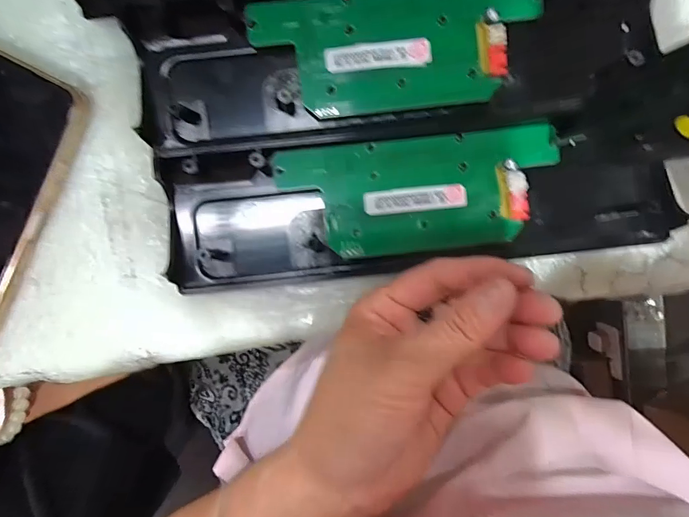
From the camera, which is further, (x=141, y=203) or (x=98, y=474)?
(x=98, y=474)

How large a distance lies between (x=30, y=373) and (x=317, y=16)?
23.7cm

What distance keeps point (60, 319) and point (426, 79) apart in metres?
0.222

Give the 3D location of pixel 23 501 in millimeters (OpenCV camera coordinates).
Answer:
(-199, 150, 255)

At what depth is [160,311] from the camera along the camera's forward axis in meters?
0.216

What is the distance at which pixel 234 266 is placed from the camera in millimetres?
207

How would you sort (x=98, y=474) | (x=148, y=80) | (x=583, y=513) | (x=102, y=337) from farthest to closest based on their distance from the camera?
(x=98, y=474) → (x=102, y=337) → (x=148, y=80) → (x=583, y=513)

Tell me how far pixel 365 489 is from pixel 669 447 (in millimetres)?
211

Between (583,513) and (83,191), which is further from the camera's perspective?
(83,191)

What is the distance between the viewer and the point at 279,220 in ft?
0.683

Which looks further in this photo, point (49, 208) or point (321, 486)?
point (49, 208)

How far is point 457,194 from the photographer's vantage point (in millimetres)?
200

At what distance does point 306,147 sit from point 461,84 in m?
0.081

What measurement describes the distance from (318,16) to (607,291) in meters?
0.208

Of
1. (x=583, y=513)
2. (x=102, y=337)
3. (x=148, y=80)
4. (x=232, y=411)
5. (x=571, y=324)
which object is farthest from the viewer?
(x=571, y=324)

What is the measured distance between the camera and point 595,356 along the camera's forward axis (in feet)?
3.130

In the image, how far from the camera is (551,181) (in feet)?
0.681

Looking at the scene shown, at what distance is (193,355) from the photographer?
0.728 feet

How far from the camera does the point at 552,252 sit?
0.702 feet

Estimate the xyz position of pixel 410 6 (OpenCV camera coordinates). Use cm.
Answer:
(3.1, -11.9, 19.1)

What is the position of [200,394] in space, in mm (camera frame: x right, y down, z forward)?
(-147, 138, 418)

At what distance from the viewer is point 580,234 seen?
21.2 centimetres

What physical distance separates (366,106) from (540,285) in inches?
5.14
